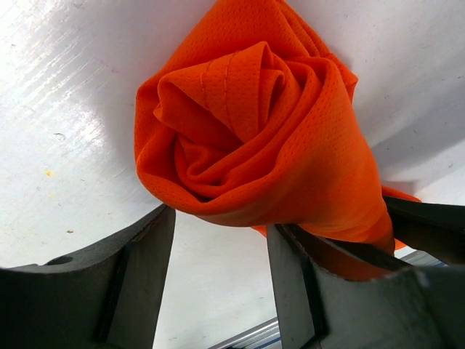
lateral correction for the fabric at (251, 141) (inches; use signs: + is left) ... -0.5
